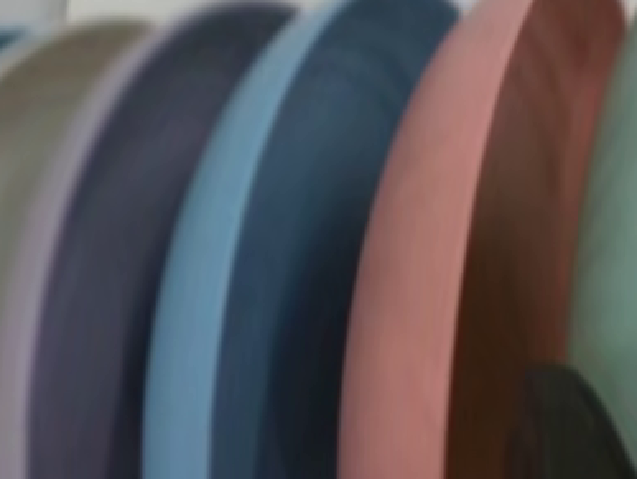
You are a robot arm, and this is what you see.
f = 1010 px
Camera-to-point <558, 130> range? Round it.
0.27 m
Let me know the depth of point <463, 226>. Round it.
0.14 m
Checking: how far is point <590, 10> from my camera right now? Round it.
0.25 m
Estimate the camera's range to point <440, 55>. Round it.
0.17 m
